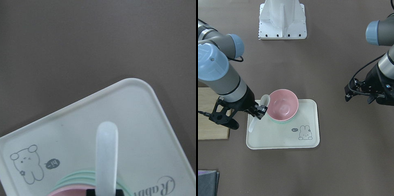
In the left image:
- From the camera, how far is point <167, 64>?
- around 282 mm
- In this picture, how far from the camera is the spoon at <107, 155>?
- around 193 mm
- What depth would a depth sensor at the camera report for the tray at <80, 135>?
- around 307 mm
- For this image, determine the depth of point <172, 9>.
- around 280 mm
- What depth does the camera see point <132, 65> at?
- around 291 mm
